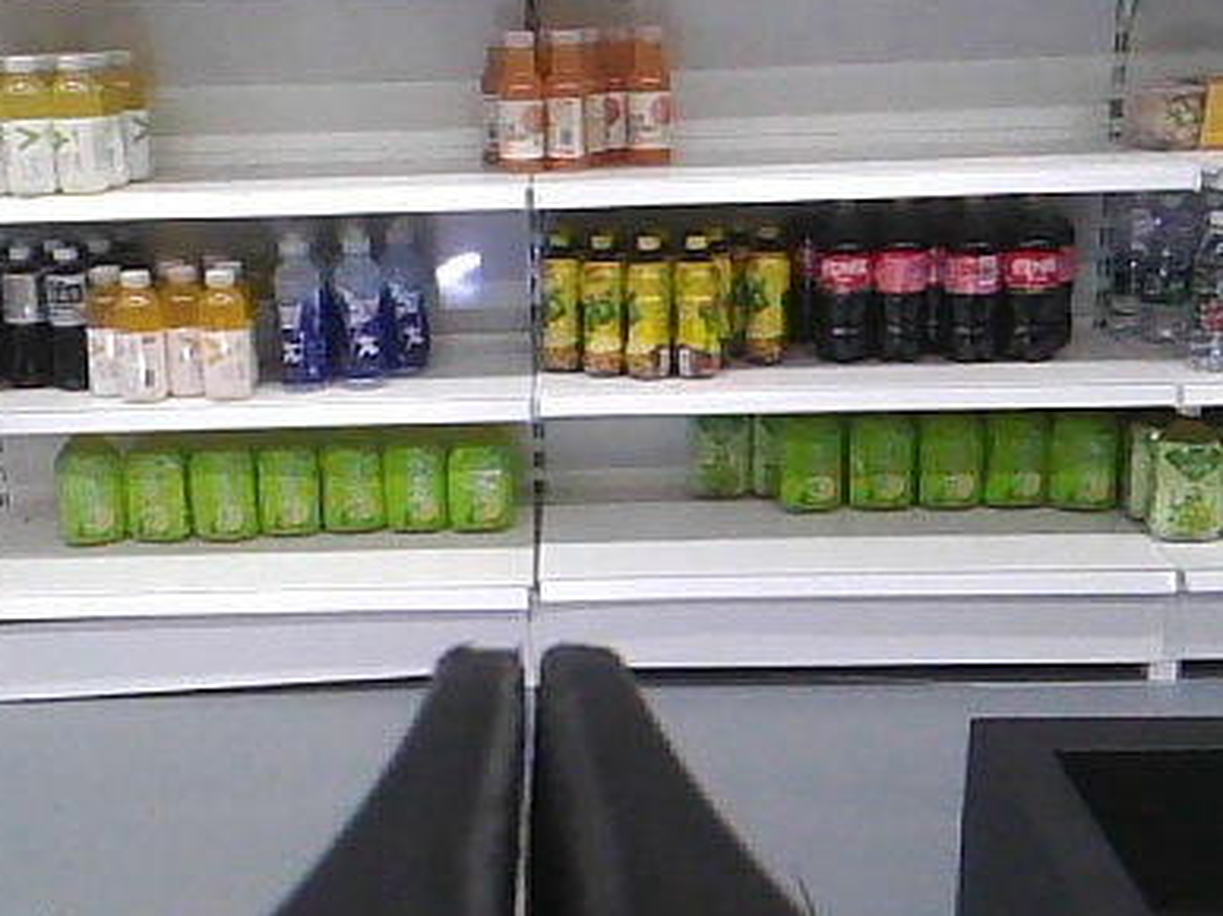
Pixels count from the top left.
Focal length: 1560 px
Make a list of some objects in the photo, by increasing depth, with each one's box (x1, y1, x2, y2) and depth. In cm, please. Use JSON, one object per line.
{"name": "orange juice bottle", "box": [114, 268, 171, 401], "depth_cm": 217.7}
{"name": "orange juice bottle", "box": [496, 32, 547, 171], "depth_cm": 218.8}
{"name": "clear water bottle", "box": [332, 221, 389, 385], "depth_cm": 221.5}
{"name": "dark soda bottle", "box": [945, 205, 1002, 363], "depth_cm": 221.9}
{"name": "orange juice bottle", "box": [626, 25, 673, 164], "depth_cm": 222.0}
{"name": "dark soda bottle", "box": [872, 208, 932, 363], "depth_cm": 222.2}
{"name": "dark soda bottle", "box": [812, 215, 875, 363], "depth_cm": 225.1}
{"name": "clear water bottle", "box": [382, 218, 430, 373], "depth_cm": 227.4}

